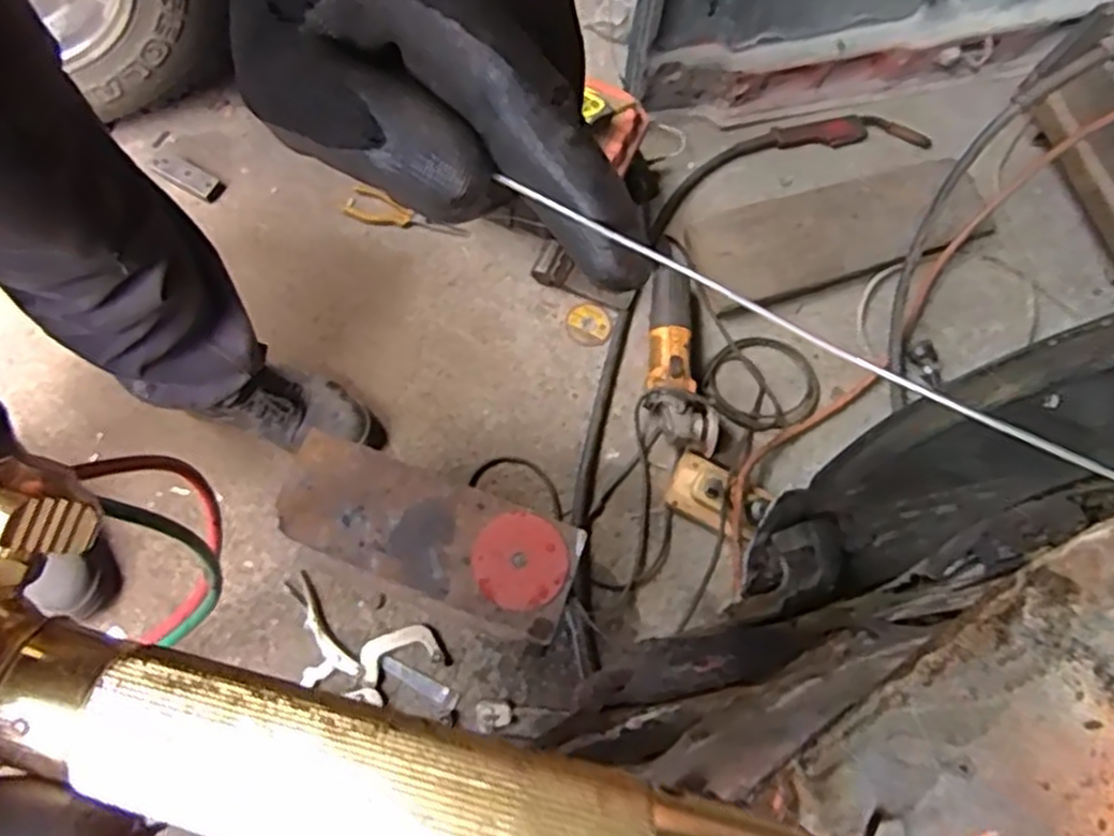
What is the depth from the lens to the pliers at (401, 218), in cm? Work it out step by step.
Edges: (351, 194), (457, 236)
Actual size across the line of sight: about 18.1 cm
Size in the image = sqrt((457 - 351)^2 + (236 - 194)^2) = 114 px
Focal length: about 810 px
Distance from the camera = focal length * actual size / size in the image = 810 * 18.1 / 114 = 128.6 cm
